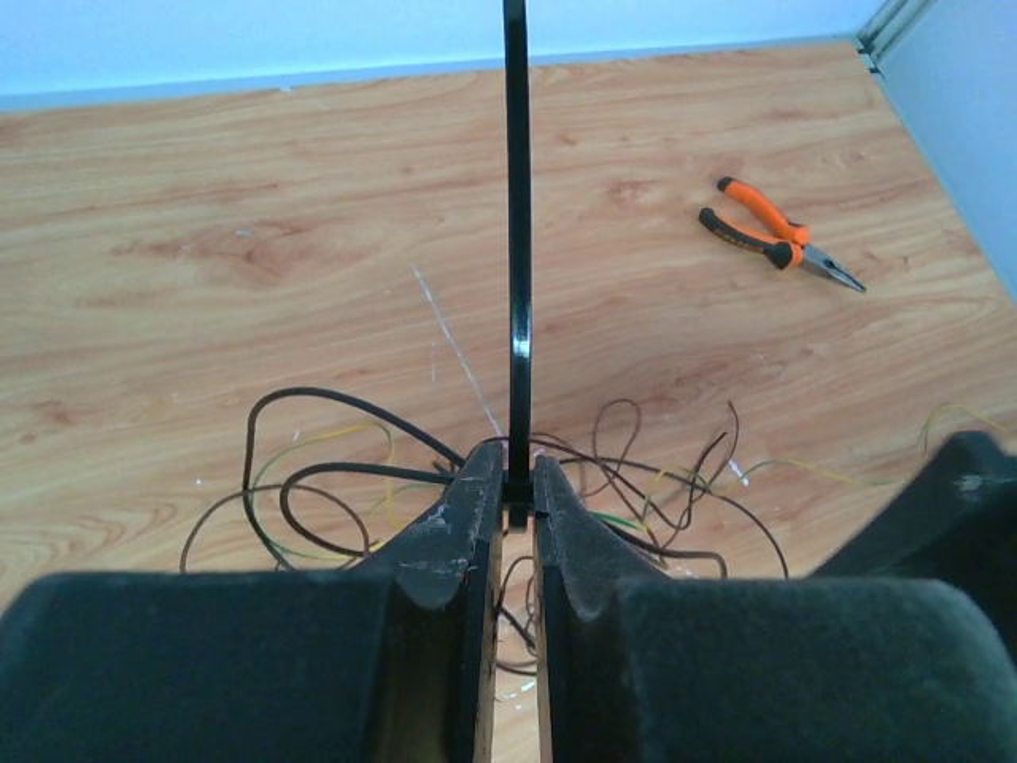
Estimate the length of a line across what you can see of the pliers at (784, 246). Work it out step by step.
Real size ≈ 4.2 cm
Edge pixels: (774, 264), (798, 225)
Size in the image = sqrt((798 - 774)^2 + (264 - 225)^2) = 46 px
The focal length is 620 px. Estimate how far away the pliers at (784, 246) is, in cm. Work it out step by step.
Depth = focal length * real size / size in the image = 620 * 4.2 / 46 = 56.6 cm
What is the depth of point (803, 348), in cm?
52.9
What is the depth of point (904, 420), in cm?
52.6
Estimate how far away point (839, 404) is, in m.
0.52
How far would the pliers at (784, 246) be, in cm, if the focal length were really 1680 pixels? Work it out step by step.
Depth = focal length * real size / size in the image = 1680 * 4.2 / 46 = 153.4 cm
